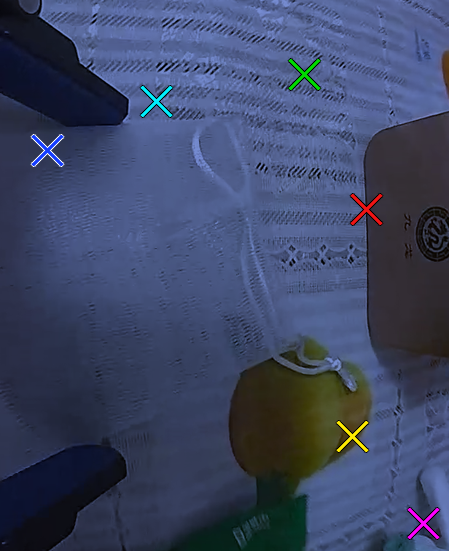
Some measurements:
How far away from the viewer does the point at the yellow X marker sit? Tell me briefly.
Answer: Depth: 16 cm.
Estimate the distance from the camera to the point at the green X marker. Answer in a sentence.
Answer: Its depth is about 15 cm.
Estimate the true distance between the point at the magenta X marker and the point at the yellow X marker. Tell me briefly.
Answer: About 9 cm, straight-line.
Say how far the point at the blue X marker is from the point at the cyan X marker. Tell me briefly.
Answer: Roughly 4 cm.
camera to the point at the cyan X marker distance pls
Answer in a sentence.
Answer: I'd say 13 cm.
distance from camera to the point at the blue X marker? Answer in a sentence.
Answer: The depth is 11 cm.
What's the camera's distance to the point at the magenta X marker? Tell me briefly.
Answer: Estimated at 19 cm.
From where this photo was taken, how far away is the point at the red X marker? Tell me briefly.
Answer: 16 cm from the camera.
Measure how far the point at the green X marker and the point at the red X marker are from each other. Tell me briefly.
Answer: approx 6 cm
